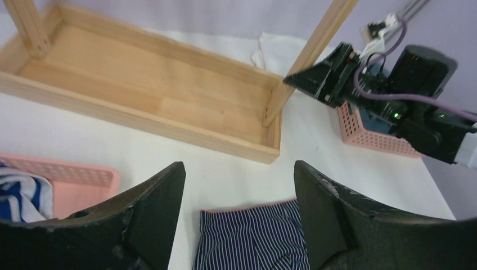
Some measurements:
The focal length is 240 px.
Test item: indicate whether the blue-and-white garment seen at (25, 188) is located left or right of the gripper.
Left.
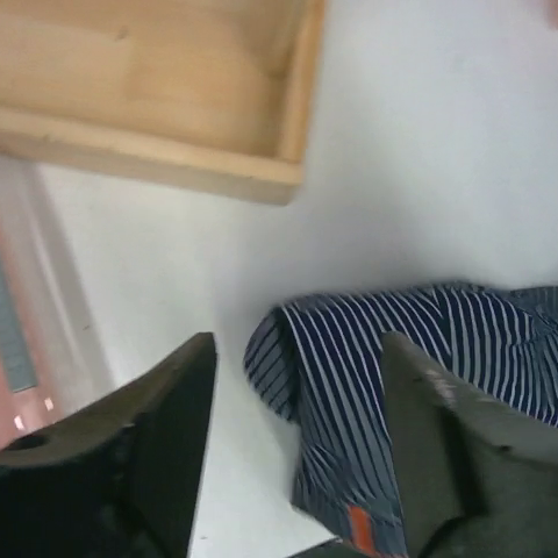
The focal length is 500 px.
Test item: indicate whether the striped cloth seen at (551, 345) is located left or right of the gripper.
Right.
